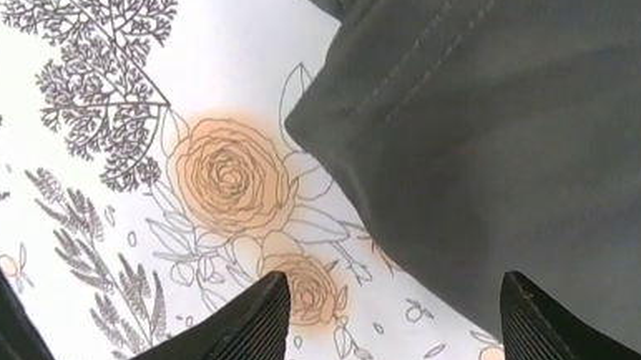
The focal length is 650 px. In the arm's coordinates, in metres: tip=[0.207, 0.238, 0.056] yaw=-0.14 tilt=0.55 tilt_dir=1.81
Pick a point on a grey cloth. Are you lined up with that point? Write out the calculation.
Grey cloth: pixel (625, 73)
Spot straight below the gripper: (420, 232)
Error right in the image ≈ 0.048 m
Error up in the image ≈ 0.046 m
Image right, in the arm's axes = (cos(yaw), sin(yaw)) = (cos(-0.14), sin(-0.14)) = (0.990, -0.140)
Image up, in the arm's axes = (-sin(yaw), cos(yaw)) = (0.140, 0.990)
Move = error right × image right + error up × image up = 0.048 × (0.990, -0.140) + 0.046 × (0.140, 0.990) = (0.054, 0.039) m
Target = tip + move = (0.207, 0.238) + (0.054, 0.039) = (0.261, 0.277) m
Length of the move = √(0.054² + 0.039²) = 0.067 m
Lined up (within 0.02 m)? 0.067 ≥ 0.02, so no
